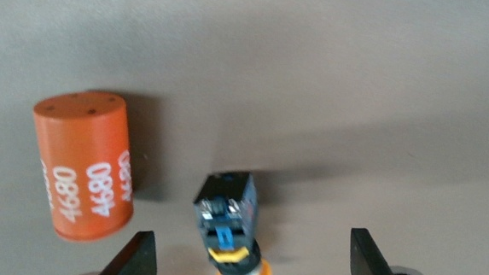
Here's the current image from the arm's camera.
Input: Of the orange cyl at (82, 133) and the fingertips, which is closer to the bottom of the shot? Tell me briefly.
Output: The fingertips are closer to the bottom edge than the orange cyl at (82, 133).
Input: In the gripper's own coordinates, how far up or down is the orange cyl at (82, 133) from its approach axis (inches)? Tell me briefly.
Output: Roughly 2.0 inches up.
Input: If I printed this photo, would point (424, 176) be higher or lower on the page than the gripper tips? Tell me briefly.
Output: In the photo, point (424, 176) appears higher than the gripper tips.
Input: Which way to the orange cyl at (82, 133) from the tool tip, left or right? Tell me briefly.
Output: For the orange cyl at (82, 133), it's left.
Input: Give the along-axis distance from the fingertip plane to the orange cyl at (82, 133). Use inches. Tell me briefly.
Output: 0.5 inches forward.
